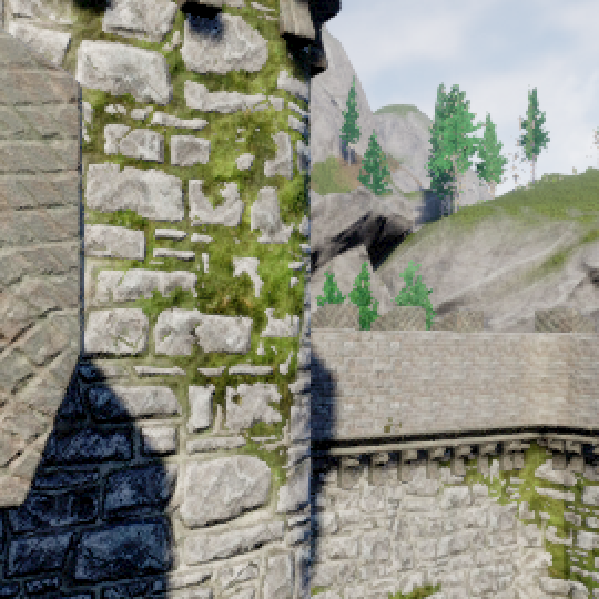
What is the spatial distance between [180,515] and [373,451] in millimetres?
12683

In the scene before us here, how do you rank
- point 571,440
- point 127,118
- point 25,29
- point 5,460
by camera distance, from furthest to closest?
point 571,440, point 127,118, point 25,29, point 5,460

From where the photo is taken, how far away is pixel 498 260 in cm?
6167

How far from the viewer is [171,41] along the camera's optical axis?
5.68 m

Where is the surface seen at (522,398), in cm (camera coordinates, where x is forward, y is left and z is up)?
(2124, -594, -286)

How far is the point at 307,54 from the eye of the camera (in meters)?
6.77

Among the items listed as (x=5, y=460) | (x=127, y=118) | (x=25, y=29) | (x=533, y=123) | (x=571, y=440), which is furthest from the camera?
(x=533, y=123)

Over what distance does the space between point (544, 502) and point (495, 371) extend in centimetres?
446

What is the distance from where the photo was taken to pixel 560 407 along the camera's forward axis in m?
21.3

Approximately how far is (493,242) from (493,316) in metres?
7.00

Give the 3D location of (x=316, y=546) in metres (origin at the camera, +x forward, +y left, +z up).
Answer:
(16.89, -0.30, -5.94)

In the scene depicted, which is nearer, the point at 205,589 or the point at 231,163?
the point at 205,589

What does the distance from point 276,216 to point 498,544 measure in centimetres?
1764

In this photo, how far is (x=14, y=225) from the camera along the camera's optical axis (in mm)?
2709

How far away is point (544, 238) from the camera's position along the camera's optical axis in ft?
203

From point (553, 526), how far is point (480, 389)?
16.5 ft

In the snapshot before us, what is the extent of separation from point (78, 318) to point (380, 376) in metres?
15.4

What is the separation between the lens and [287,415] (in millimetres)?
6173

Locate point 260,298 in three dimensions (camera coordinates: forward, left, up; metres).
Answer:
(6.06, 0.37, -0.01)

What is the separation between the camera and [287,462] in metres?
6.14

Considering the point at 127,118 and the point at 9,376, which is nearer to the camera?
the point at 9,376

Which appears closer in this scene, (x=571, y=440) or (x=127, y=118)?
(x=127, y=118)

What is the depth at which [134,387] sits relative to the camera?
17.2ft
